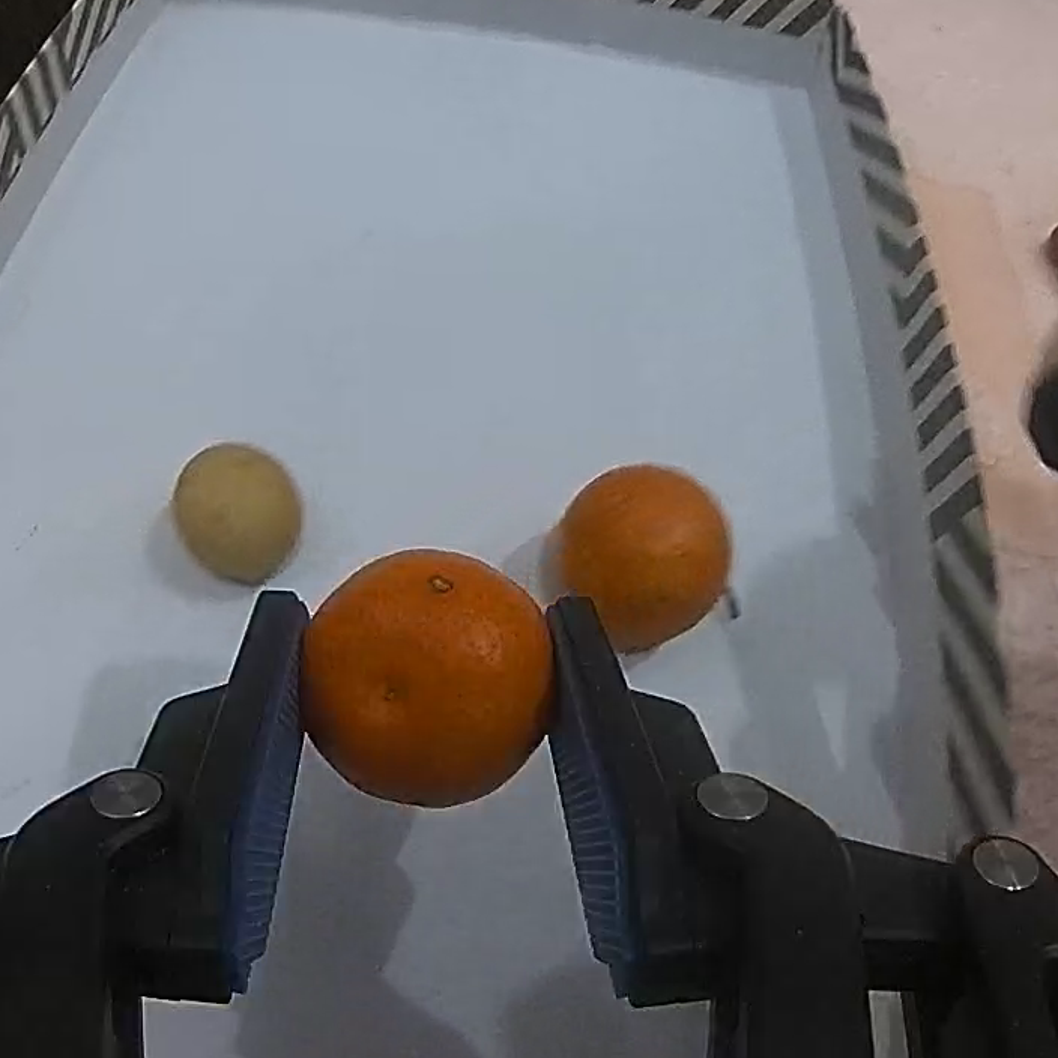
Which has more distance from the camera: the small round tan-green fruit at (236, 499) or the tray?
the tray
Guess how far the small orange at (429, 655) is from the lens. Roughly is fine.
11 cm
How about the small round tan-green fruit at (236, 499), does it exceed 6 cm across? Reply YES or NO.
NO
